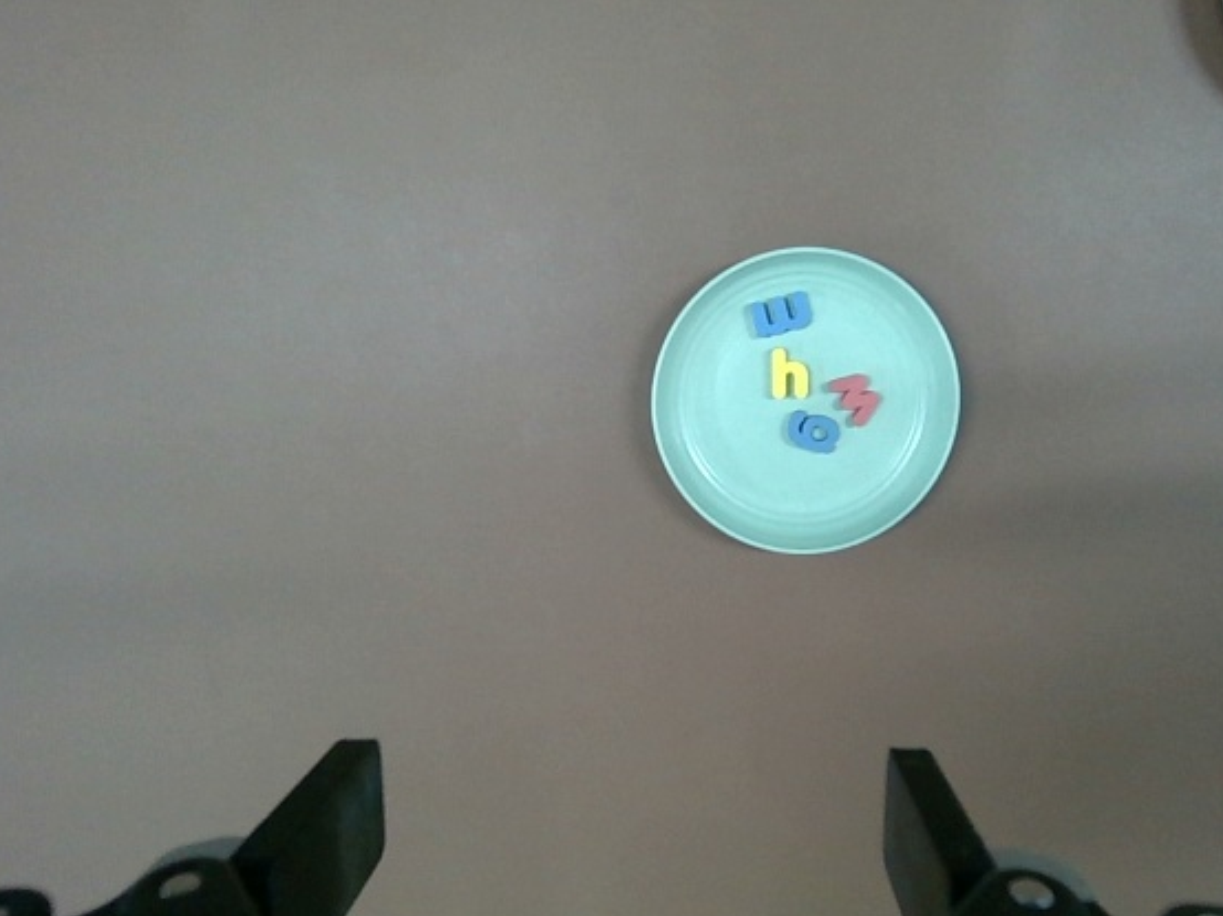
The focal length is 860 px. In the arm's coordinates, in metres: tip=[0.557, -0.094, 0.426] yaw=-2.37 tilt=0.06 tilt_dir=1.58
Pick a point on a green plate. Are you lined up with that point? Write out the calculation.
Green plate: at (727, 458)
Spot straight below the gripper: (701, 475)
Error right in the image ≈ 0.018 m
Error up in the image ≈ 0.010 m
Image right, in the arm's axes = (cos(yaw), sin(yaw)) = (cos(-2.37), sin(-2.37)) = (-0.717, -0.697)
Image up, in the arm's axes = (-sin(yaw), cos(yaw)) = (0.697, -0.717)
Move = error right × image right + error up × image up = 0.018 × (-0.717, -0.697) + 0.010 × (0.697, -0.717) = (-0.006, -0.020) m
New position = tip + move = (0.557, -0.094) + (-0.006, -0.020) = (0.551, -0.114) m
Distance to move = √((-0.006)² + (-0.020)²) = 0.021 m
Lined up (within 0.02 m)? 0.021 ≥ 0.02, so no
